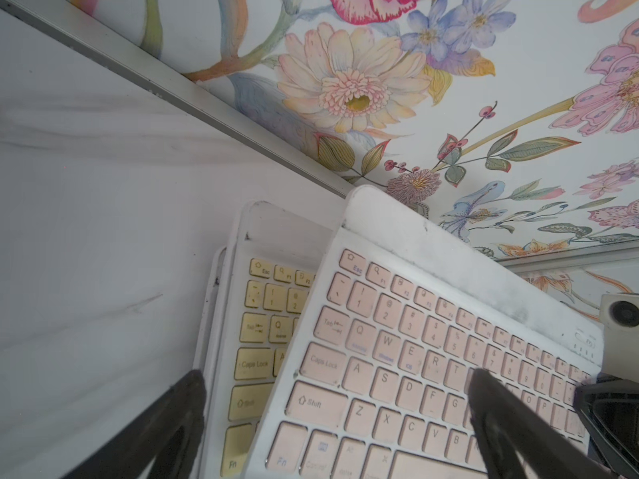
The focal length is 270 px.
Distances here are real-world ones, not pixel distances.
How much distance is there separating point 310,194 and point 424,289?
165mm

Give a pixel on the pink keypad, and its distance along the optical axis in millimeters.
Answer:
[415,352], 139 millimeters

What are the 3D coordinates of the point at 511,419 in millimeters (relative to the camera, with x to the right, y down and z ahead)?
(52, 46, 70)

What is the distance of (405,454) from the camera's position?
0.133m

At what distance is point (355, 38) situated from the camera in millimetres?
201

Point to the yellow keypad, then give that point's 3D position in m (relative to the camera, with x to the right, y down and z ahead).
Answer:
[261,331], at (-0.032, 0.049, 0.156)

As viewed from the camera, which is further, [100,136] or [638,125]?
[638,125]

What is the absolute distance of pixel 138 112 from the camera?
0.592 ft

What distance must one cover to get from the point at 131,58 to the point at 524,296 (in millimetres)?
310

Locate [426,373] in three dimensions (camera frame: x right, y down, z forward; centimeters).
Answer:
(5.8, 6.7, 14.0)

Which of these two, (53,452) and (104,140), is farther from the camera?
(104,140)

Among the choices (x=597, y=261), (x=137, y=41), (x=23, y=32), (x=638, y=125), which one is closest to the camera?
(x=23, y=32)

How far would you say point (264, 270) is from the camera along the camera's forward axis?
0.164 metres

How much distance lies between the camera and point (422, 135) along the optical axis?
11.64 inches

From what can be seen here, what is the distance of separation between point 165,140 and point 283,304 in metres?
0.131

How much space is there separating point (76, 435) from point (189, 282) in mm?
81

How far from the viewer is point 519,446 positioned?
6.7 cm

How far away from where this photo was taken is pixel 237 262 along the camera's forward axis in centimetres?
15.6

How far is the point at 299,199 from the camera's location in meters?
0.264
